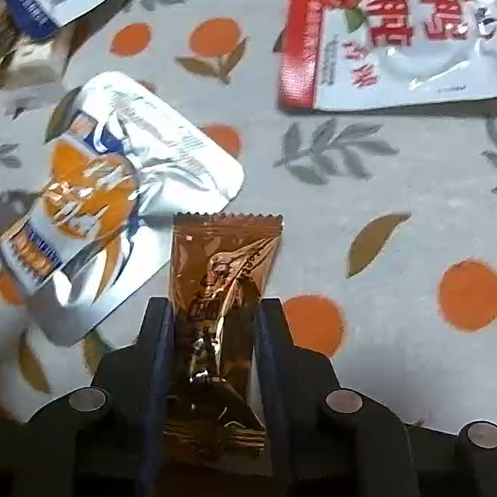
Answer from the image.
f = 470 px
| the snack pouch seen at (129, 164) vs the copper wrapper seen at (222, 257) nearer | The copper wrapper |
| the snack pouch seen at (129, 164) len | 8.0 centimetres |
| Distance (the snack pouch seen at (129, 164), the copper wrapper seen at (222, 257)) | 4.7 centimetres |
